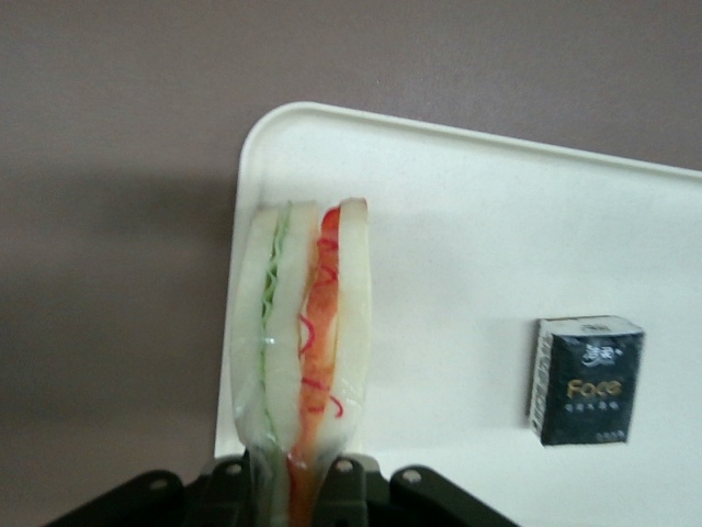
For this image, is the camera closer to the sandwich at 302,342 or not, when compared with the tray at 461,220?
Yes.
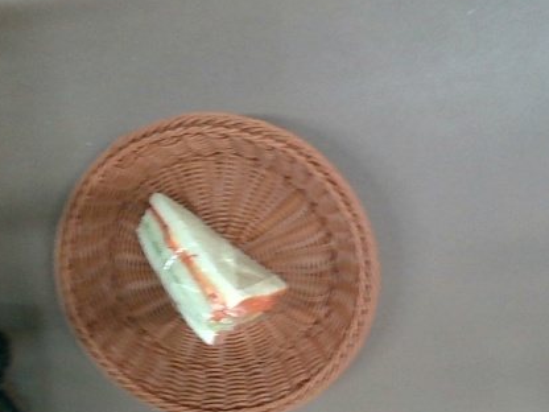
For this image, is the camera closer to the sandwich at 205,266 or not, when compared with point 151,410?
Yes.
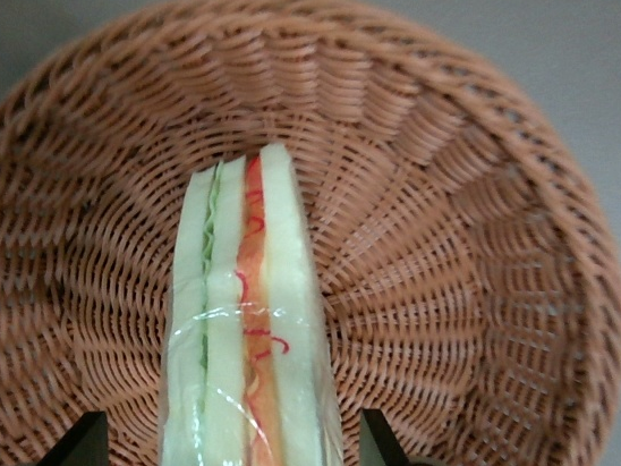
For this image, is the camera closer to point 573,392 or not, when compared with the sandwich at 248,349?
No.
